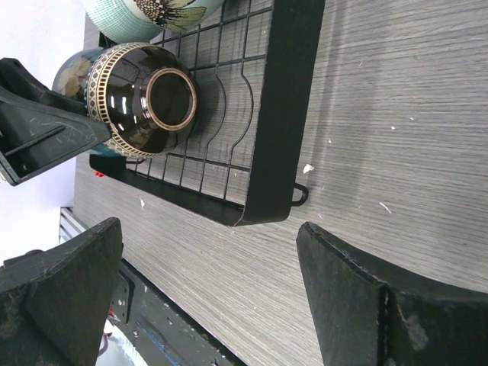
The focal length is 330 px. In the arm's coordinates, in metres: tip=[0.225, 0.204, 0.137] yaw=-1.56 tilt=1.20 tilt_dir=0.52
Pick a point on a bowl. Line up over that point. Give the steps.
Bowl: at (128, 79)
Going straight down, the gripper lands at: (352, 221)
Offset right in the image ≈ -0.135 m
Offset up in the image ≈ 0.117 m
Image right, in the arm's axes = (cos(yaw), sin(yaw)) = (cos(-1.56), sin(-1.56)) = (0.011, -1.000)
Image up, in the arm's axes = (-sin(yaw), cos(yaw)) = (1.000, 0.011)
Move = offset right × image right + offset up × image up = -0.135 × (0.011, -1.000) + 0.117 × (1.000, 0.011) = (0.116, 0.136) m
Goal = tip + move = (0.225, 0.204) + (0.116, 0.136) = (0.341, 0.340) m
Distance to move = √(0.116² + 0.136²) = 0.179 m
Lined up already (within 0.02 m)? 0.179 ≥ 0.02, so no
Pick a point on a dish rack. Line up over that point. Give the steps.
Dish rack: at (225, 175)
Going straight down, the gripper lands at: (352, 221)
Offset right in the image ≈ -0.129 m
Offset up in the image ≈ 0.043 m
Image right, in the arm's axes = (cos(yaw), sin(yaw)) = (cos(-1.56), sin(-1.56)) = (0.011, -1.000)
Image up, in the arm's axes = (-sin(yaw), cos(yaw)) = (1.000, 0.011)
Move = offset right × image right + offset up × image up = -0.129 × (0.011, -1.000) + 0.043 × (1.000, 0.011) = (0.042, 0.129) m
Goal = tip + move = (0.225, 0.204) + (0.042, 0.129) = (0.267, 0.333) m
Distance to move = √(0.042² + 0.129²) = 0.136 m
Lined up already (within 0.02 m)? 0.136 ≥ 0.02, so no
